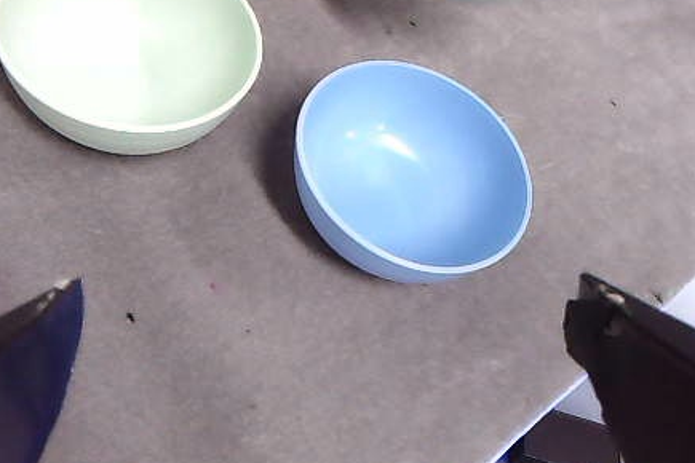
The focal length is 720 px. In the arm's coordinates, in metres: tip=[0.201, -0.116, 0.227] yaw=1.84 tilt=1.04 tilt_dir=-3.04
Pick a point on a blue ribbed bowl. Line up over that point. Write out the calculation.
Blue ribbed bowl: at (413, 170)
Where the gripper would land: below the picture
Offset right in the picture ≈ 0.117 m
Offset up in the picture ≈ 0.208 m
Picture right, in the arm's axes = (cos(yaw), sin(yaw)) = (cos(1.84), sin(1.84)) = (-0.266, 0.964)
Picture up, in the arm's axes = (-sin(yaw), cos(yaw)) = (-0.964, -0.266)
Move = offset right × picture right + offset up × picture up = 0.117 × (-0.266, 0.964) + 0.208 × (-0.964, -0.266) = (-0.232, 0.057) m
New position = tip + move = (0.201, -0.116) + (-0.232, 0.057) = (-0.031, -0.059) m
Distance to move = √((-0.232)² + 0.057²) = 0.239 m
Lined up to begin with (within 0.02 m)? 0.239 ≥ 0.02, so no
